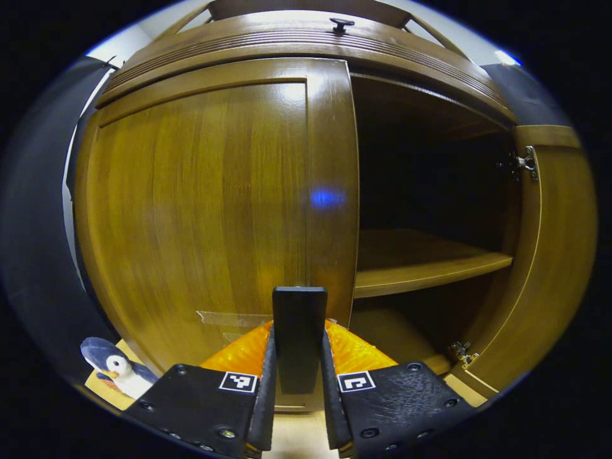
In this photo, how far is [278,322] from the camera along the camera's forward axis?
111mm

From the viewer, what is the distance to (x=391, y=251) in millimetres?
240

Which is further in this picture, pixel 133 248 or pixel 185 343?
pixel 185 343

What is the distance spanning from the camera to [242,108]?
0.372 feet

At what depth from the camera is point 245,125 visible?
117 mm

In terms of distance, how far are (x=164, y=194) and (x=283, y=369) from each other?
170mm

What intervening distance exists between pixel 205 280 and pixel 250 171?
0.095m

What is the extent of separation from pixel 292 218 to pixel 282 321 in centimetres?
7.5

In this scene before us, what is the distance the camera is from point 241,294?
139 mm

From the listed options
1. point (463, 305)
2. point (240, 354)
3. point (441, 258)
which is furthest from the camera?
point (463, 305)

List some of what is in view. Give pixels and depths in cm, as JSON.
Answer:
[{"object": "empty shelf", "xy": [426, 261], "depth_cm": 19.5}]

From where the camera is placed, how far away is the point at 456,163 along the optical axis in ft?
0.925

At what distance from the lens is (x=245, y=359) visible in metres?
0.081

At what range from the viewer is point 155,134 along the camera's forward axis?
0.107m

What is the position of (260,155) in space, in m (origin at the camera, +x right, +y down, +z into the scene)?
(-0.030, -0.055, 0.123)

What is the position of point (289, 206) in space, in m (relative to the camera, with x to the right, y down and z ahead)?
(-0.011, -0.017, 0.132)

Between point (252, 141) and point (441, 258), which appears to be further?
point (441, 258)

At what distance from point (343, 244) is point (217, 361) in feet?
0.368
